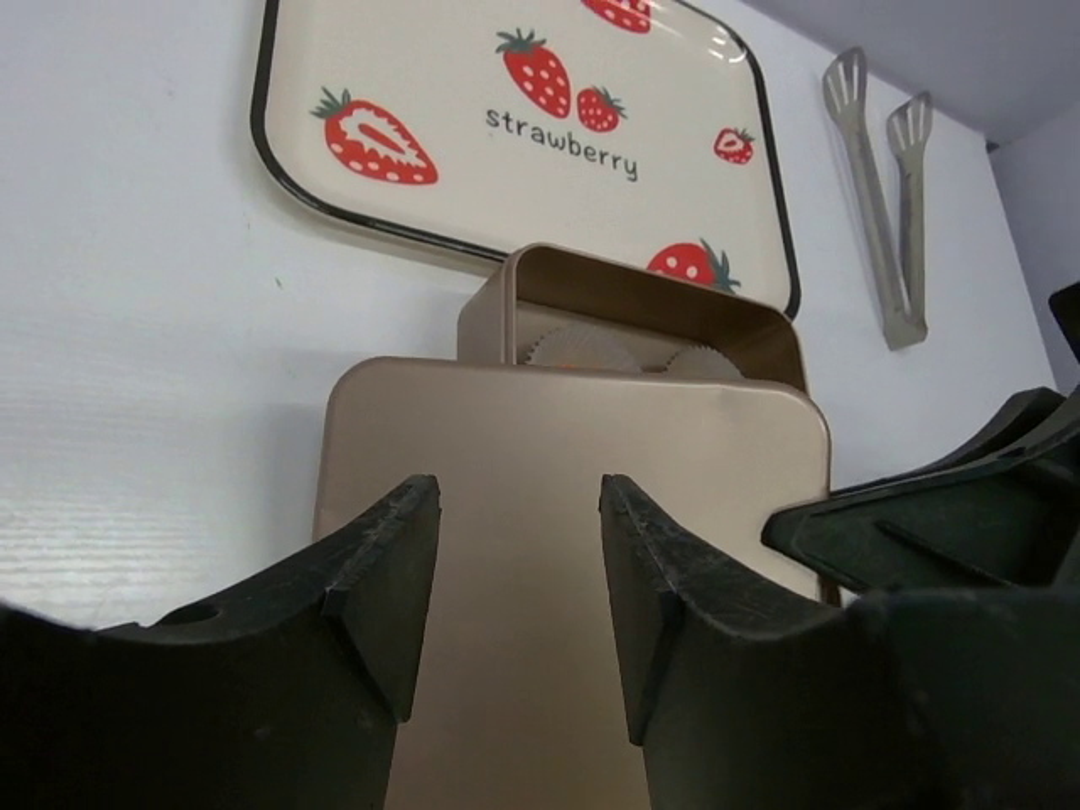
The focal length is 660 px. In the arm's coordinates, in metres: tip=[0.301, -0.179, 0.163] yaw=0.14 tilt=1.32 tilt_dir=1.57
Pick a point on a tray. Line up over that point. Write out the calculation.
Tray: at (417, 118)
Where the gripper would land: (354, 578)
Error right in the picture ≈ 0.005 m
Error up in the picture ≈ 0.242 m
Picture right, in the arm's axes = (cos(yaw), sin(yaw)) = (cos(0.14), sin(0.14)) = (0.990, 0.140)
Picture up, in the arm's axes = (-sin(yaw), cos(yaw)) = (-0.140, 0.990)
Move = error right × picture right + error up × picture up = 0.005 × (0.990, 0.140) + 0.242 × (-0.140, 0.990) = (-0.029, 0.240) m
Goal = tip + move = (0.301, -0.179) + (-0.029, 0.240) = (0.272, 0.061) m
Distance to move = √((-0.029)² + 0.240²) = 0.242 m
Already lined up (within 0.02 m)? 0.242 ≥ 0.02, so no
